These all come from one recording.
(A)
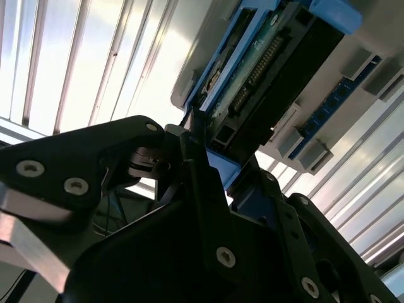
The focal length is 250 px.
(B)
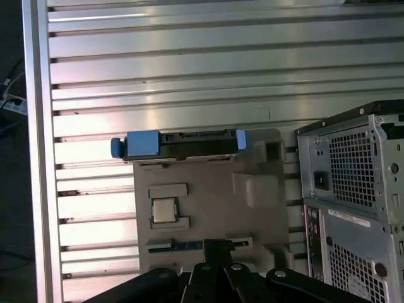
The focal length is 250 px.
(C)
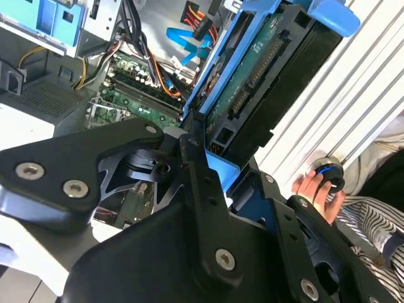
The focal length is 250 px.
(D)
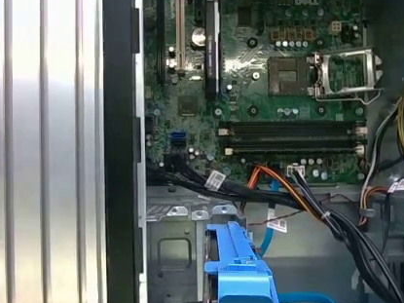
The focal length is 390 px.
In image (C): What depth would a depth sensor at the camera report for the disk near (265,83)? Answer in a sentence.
It's roughly 11.9 cm from the lens.

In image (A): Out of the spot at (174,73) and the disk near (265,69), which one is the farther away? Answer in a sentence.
That's the spot at (174,73).

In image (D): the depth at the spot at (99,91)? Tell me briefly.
Depth: 44.6 cm.

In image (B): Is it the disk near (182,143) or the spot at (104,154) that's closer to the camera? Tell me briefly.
Looks like the disk near (182,143).

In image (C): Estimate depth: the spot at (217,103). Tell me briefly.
15.3 cm.

